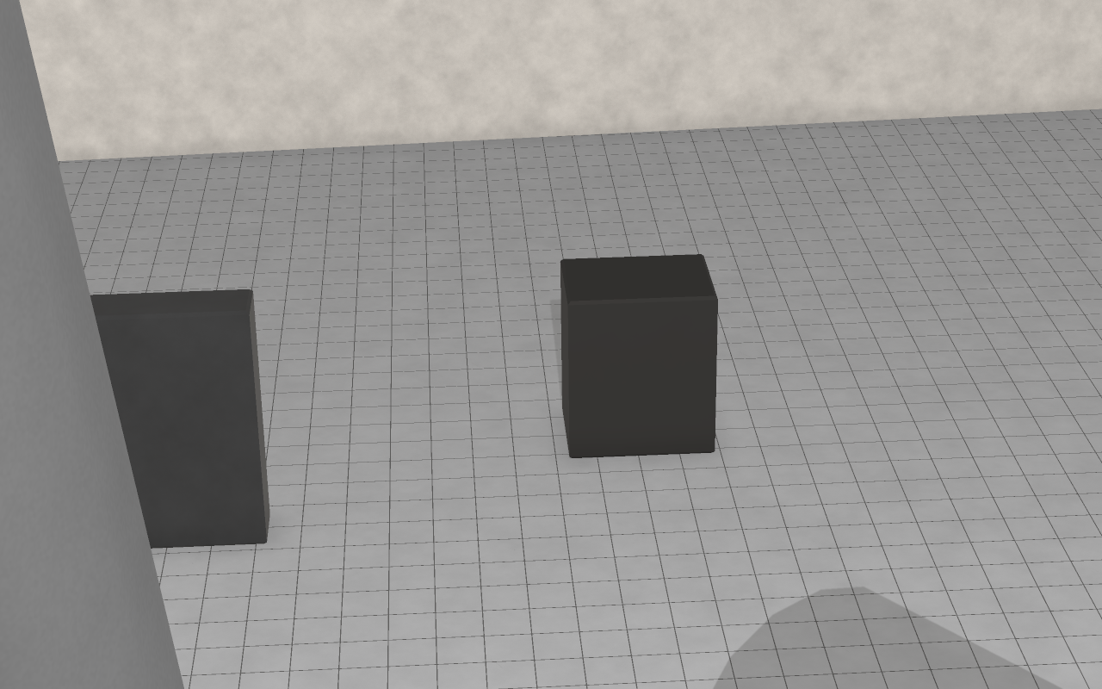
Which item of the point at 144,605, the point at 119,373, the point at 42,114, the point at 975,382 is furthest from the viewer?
the point at 975,382

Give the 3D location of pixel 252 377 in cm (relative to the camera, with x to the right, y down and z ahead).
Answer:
(-35.3, 3.9, 261.0)

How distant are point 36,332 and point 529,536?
97.72 inches

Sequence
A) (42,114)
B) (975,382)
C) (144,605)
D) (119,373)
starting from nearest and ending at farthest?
(42,114)
(144,605)
(119,373)
(975,382)

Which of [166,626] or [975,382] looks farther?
[975,382]

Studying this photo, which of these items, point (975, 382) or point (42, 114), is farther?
point (975, 382)

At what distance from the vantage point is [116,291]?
134.87 inches

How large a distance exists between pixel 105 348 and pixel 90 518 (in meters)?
2.368

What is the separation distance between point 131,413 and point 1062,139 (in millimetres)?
2041

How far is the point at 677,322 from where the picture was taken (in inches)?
111.22

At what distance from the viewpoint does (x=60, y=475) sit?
255 mm

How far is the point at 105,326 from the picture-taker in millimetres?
2571

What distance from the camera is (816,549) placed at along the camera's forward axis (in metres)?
2.678

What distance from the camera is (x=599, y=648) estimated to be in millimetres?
2485

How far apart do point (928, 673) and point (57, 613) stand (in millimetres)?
2248

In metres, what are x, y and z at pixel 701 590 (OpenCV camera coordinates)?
(0.177, 0.290, 2.597)

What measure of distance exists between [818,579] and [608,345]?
1.404ft

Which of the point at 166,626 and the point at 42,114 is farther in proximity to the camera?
the point at 166,626

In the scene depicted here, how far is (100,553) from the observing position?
0.264 meters

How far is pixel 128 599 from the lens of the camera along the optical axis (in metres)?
0.272

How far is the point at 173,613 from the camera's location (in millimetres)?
2565

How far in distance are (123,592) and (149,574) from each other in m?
0.013

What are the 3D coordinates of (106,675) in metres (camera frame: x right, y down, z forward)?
(-0.054, 0.040, 0.268)
